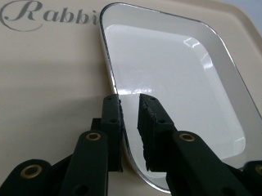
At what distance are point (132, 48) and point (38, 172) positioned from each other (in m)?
0.139

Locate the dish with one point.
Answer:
[181, 86]

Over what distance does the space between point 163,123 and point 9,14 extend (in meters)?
0.140

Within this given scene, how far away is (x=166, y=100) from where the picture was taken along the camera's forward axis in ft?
0.535

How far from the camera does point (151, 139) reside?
0.079 metres

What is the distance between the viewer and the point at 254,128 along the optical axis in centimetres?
18.4

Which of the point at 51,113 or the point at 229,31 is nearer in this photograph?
the point at 51,113

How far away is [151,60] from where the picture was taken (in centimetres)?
17.4

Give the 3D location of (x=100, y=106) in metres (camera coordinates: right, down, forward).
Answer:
(-0.023, 0.006, 0.133)

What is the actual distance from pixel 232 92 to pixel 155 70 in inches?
3.58

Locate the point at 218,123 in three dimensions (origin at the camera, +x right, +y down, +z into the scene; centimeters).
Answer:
(8.3, 2.5, 18.0)

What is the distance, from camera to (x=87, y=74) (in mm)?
138

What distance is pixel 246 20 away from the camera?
31.0 centimetres

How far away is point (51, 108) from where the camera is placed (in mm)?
115

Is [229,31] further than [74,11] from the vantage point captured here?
Yes

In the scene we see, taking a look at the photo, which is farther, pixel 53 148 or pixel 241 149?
pixel 241 149

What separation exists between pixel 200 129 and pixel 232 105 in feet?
0.181

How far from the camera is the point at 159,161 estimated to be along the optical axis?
7.6 cm
